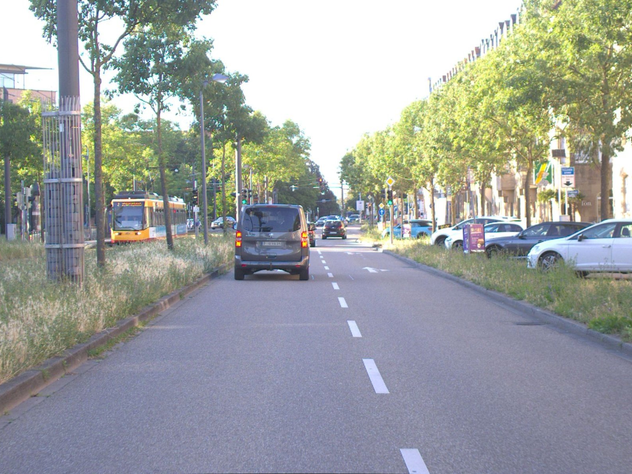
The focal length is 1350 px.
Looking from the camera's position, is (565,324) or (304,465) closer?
(304,465)

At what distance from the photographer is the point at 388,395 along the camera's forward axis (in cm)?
1178

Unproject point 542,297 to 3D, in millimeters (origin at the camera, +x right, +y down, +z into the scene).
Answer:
(3961, 1056, 23806)

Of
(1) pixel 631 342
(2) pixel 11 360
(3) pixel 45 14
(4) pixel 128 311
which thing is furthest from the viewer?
(3) pixel 45 14

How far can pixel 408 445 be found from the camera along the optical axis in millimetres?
9104

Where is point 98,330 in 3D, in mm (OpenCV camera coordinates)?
(-2538, 1085, 15760)

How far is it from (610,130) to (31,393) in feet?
88.2

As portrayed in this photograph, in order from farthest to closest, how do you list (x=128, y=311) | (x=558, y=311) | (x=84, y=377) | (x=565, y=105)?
(x=565, y=105)
(x=558, y=311)
(x=128, y=311)
(x=84, y=377)

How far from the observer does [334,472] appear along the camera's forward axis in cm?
812

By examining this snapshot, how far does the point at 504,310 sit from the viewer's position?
23.9 metres

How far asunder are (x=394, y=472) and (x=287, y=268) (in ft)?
79.5

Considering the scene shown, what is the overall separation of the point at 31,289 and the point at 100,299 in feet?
3.08

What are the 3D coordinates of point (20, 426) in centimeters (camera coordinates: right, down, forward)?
(-214, 137, 977)

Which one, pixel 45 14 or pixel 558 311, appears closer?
pixel 558 311

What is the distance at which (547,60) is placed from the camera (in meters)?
37.8

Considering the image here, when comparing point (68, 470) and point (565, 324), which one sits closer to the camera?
point (68, 470)

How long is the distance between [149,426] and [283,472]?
2053 millimetres

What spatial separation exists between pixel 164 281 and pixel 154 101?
16.0 m

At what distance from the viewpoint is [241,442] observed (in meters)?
9.22

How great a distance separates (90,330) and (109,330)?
3.15 feet

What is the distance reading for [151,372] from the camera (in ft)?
44.0

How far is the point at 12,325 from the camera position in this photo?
12.8 m

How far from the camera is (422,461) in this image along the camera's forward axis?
8.54 m
